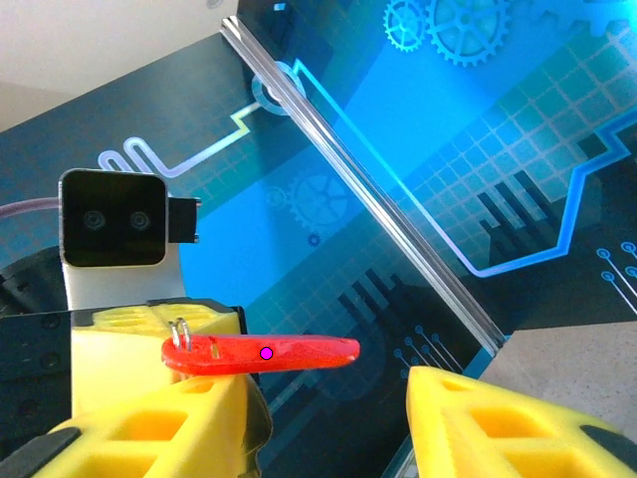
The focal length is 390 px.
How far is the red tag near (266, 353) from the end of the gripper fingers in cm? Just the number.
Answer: 1.8
